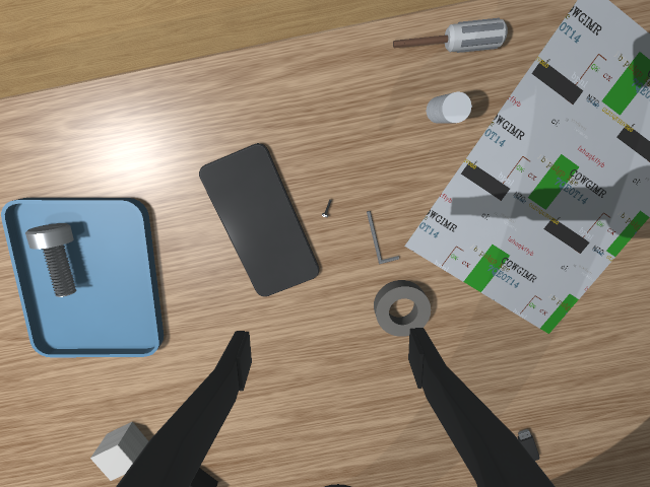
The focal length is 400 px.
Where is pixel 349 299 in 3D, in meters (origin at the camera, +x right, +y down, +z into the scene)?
(0.028, 0.064, 0.453)

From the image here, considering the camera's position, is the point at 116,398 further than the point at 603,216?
Yes

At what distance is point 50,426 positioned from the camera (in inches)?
19.43

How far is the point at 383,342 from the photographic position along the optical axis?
470mm

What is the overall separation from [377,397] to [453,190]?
0.875ft

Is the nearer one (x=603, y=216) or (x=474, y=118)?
(x=474, y=118)

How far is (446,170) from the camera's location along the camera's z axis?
41.3 cm

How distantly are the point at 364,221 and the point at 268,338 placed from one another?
6.96 inches

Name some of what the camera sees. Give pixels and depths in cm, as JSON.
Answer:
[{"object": "bolt", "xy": [327, 209], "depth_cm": 41.7}, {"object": "tray", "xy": [100, 274], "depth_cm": 43.5}, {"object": "cylinder", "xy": [449, 108], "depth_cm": 34.6}, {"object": "phone", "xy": [260, 219], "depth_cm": 41.5}, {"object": "hex key", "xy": [376, 241], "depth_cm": 43.0}, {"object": "screwdriver", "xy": [465, 37], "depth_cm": 35.6}]

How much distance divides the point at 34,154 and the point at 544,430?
0.674 metres

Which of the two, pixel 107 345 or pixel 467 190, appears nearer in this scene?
pixel 467 190

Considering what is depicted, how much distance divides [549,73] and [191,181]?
0.373 metres

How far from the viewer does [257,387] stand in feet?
1.587

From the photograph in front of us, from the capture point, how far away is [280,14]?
97.2 centimetres

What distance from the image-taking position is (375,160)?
16.09 inches

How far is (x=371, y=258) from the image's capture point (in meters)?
0.439

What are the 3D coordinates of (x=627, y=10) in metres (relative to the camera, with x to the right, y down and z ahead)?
(0.285, -0.219, 0.374)

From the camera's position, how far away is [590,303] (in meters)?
0.461
